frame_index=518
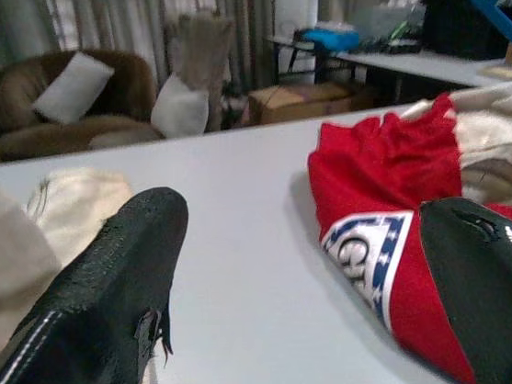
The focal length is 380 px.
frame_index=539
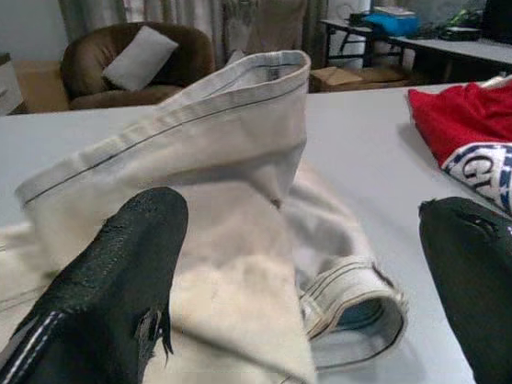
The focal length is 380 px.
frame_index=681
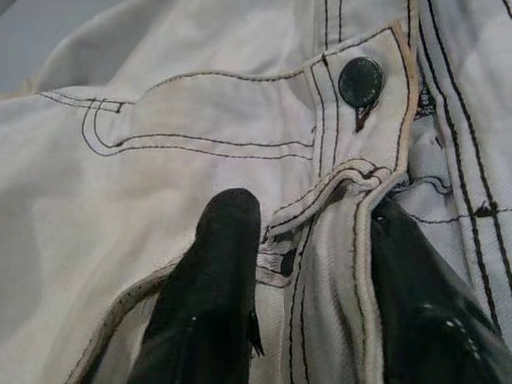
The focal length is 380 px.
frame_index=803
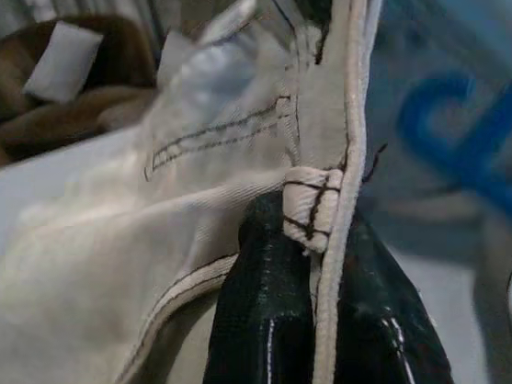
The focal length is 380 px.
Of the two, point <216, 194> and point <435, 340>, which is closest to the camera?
Point <435, 340>
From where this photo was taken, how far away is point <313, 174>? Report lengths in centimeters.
6.8 cm
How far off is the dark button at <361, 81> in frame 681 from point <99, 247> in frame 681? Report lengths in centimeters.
9.6 cm
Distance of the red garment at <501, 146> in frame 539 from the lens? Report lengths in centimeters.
44.4 cm
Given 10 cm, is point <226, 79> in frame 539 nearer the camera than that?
No
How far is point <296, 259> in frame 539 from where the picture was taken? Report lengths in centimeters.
30.7 cm
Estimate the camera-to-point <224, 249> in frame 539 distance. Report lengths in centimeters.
26.8 cm
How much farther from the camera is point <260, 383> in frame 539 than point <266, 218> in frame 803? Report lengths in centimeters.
11.1 cm
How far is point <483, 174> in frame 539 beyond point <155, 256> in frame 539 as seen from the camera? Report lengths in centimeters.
34.3 cm
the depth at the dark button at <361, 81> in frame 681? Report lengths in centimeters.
10.4 cm
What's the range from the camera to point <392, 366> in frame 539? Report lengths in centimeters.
23.9 cm
